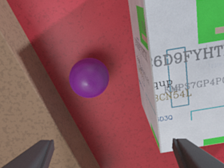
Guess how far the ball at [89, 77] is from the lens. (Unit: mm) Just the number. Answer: 199
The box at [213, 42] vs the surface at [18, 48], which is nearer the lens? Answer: box at [213, 42]
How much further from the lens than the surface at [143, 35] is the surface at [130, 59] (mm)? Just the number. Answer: 70
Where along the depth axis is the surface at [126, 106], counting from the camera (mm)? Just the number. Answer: 249
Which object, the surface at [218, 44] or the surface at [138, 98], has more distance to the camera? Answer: surface at [138, 98]
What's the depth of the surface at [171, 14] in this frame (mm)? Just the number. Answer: 140
